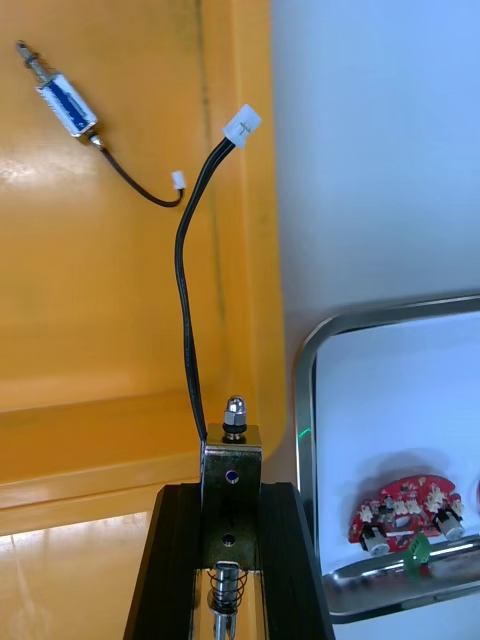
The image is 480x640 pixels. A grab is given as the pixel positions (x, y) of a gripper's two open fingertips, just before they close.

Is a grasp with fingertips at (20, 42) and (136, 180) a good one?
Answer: No

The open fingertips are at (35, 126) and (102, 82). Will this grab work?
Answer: Yes

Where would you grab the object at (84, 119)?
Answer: [[54, 143], [109, 101]]

